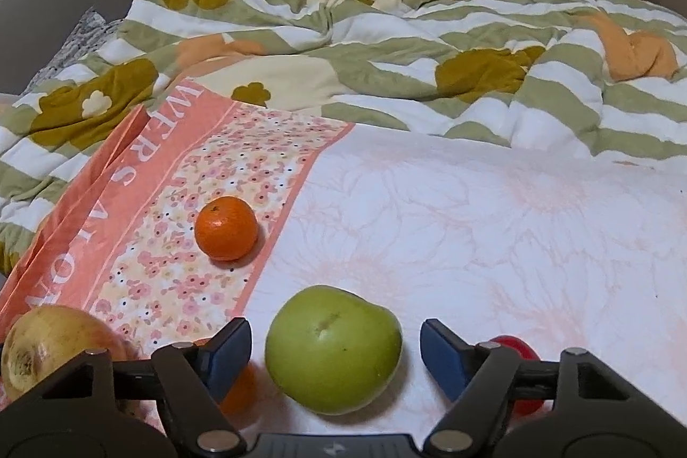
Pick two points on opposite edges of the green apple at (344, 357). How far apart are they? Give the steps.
True span ≈ 4.3 cm
Opposite edges: (271, 324), (390, 378)
Apparent span = sqrt((390 - 271)^2 + (378 - 324)^2) = 131 px
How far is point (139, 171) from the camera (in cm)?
29.7
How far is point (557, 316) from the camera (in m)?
0.16
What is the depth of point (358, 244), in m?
0.21
